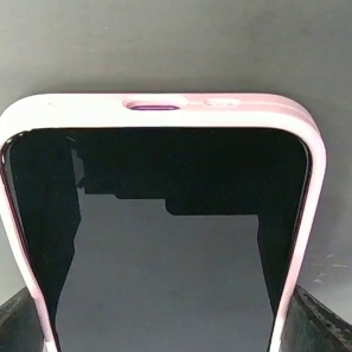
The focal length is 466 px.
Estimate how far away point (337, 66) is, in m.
0.099
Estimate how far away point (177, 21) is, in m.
0.093
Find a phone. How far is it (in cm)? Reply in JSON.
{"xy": [158, 287], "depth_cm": 13.0}
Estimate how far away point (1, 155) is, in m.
0.101
